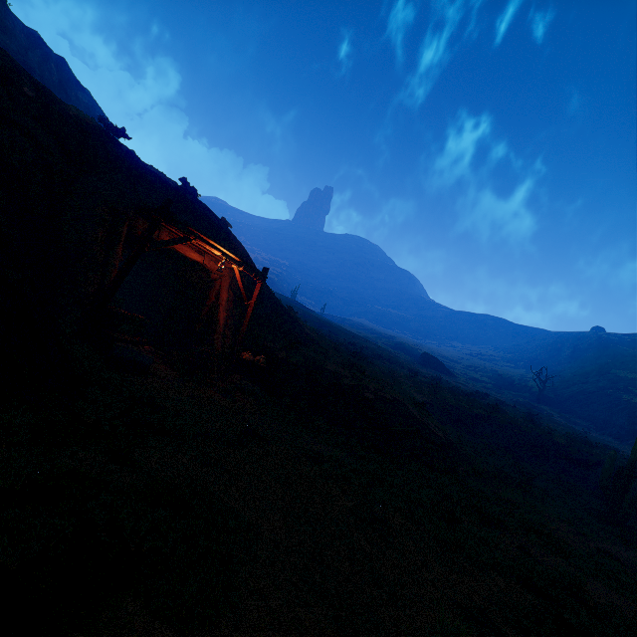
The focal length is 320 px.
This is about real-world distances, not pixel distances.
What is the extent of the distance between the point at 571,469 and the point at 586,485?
113 centimetres

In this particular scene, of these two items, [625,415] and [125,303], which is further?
[625,415]

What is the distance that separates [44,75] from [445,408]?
155 feet

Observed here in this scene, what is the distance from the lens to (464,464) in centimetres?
1266

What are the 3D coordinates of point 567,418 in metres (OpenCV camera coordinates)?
(34.44, 13.82, 44.00)

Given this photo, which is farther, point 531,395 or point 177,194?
point 531,395

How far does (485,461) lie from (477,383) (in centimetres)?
5095

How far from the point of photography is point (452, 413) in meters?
21.3

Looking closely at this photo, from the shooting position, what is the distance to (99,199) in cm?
1050

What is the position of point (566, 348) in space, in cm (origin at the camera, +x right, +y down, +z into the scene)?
(5974, 730, 7662)

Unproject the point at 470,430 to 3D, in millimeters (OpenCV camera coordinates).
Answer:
(9747, 7191, 20453)

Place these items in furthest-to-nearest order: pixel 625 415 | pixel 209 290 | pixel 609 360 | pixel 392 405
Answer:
1. pixel 609 360
2. pixel 625 415
3. pixel 209 290
4. pixel 392 405

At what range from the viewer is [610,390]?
164ft

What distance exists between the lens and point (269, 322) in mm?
17203

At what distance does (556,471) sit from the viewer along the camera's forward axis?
63.4 ft

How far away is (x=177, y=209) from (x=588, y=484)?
27.1 metres

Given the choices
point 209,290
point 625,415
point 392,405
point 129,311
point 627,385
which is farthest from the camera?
point 627,385

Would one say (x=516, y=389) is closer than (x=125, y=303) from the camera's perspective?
No

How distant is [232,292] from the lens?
15.1m

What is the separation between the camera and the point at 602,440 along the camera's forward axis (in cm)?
3600

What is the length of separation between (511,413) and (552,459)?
8.07 m

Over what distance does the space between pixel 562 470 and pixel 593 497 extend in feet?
6.38

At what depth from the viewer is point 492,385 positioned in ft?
198
